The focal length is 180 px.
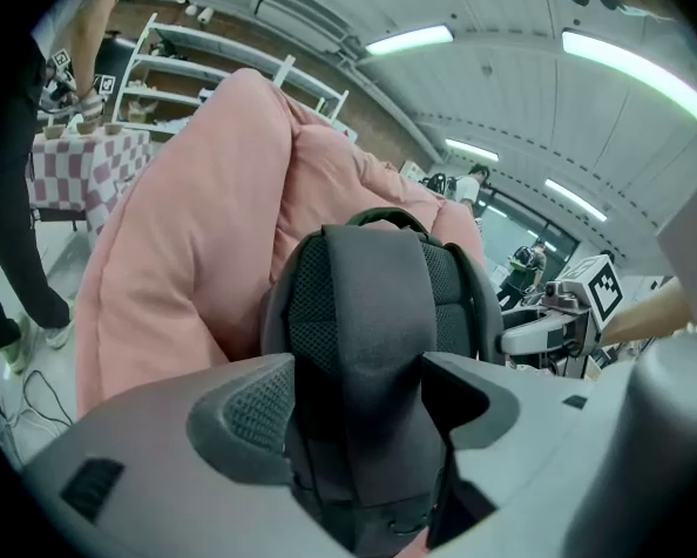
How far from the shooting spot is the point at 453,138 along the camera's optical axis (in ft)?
9.600

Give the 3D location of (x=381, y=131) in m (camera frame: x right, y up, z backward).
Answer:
(0.704, 3.284, -3.185)

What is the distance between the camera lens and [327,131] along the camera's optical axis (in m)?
0.235

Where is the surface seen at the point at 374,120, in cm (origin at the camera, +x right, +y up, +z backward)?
(51.1, 336.2, -292.4)

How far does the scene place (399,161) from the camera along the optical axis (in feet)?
12.906

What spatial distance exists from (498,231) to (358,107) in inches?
172.60

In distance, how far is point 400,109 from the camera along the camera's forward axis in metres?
2.843

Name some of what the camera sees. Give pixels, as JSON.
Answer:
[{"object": "shoulder strap", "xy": [377, 324]}]

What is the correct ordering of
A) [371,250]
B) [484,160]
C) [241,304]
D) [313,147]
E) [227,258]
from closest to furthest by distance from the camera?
[371,250] → [227,258] → [241,304] → [313,147] → [484,160]

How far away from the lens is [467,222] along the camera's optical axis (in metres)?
0.409

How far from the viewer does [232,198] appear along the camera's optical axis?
0.143 meters

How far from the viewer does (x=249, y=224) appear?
168mm

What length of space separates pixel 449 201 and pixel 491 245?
4.788 m

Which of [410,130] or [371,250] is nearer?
[371,250]

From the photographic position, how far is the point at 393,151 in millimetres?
3675

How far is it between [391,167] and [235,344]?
0.416m

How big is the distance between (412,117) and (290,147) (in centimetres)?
472.0

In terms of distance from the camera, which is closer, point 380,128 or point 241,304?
point 241,304
